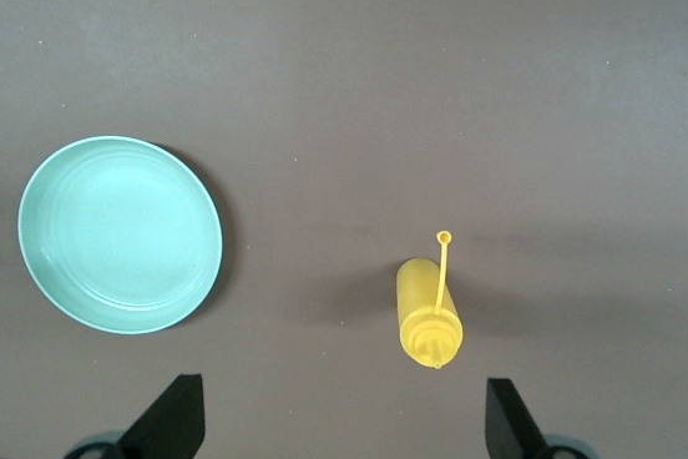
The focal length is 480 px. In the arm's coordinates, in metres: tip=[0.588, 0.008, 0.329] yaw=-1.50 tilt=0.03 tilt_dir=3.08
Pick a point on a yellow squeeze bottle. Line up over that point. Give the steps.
Yellow squeeze bottle: pixel (431, 329)
Spot straight below the gripper: (368, 223)
Gap right in the picture ≈ 0.049 m
Gap up in the picture ≈ -0.058 m
Picture right, in the arm's axes = (cos(yaw), sin(yaw)) = (cos(-1.50), sin(-1.50)) = (0.071, -0.997)
Picture up, in the arm's axes = (-sin(yaw), cos(yaw)) = (0.997, 0.071)
Move = gap right × picture right + gap up × picture up = 0.049 × (0.071, -0.997) + (-0.058) × (0.997, 0.071) = (-0.054, -0.053) m
Target = tip + move = (0.588, 0.008) + (-0.054, -0.053) = (0.534, -0.045) m
Length of the move = √((-0.054)² + (-0.053)²) = 0.076 m
Lined up to begin with (within 0.02 m)? 0.076 ≥ 0.02, so no
